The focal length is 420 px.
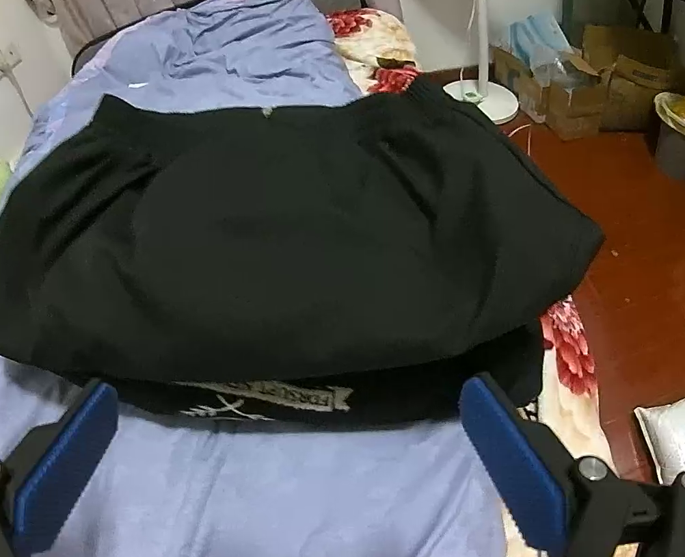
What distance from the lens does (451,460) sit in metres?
0.324

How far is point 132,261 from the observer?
0.338m

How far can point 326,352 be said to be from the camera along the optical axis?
304 millimetres

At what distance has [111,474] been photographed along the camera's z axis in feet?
1.105

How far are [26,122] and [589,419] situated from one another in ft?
5.194

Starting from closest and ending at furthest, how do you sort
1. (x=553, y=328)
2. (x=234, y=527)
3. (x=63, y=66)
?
(x=234, y=527) → (x=553, y=328) → (x=63, y=66)

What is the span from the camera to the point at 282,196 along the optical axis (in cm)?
37.1

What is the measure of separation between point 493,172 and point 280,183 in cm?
19.1

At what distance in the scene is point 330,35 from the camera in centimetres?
97.5

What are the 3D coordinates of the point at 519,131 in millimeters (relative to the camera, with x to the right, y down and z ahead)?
(682, -538, 1406)

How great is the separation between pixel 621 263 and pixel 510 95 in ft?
2.997

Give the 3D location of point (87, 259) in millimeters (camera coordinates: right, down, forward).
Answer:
(-245, -17, 348)

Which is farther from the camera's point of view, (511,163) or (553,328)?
(553,328)

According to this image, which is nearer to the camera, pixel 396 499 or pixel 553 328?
pixel 396 499

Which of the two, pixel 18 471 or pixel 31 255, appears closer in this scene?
pixel 18 471

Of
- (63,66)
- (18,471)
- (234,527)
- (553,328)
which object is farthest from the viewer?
(63,66)

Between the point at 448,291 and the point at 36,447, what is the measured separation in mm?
288

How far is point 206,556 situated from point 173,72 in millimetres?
1030

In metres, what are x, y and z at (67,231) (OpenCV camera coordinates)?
(-0.280, -0.047, 0.358)

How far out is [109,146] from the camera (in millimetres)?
387

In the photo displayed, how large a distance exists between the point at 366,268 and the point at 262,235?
0.094 m

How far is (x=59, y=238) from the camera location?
0.354m

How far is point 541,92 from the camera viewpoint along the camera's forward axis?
1.388 meters
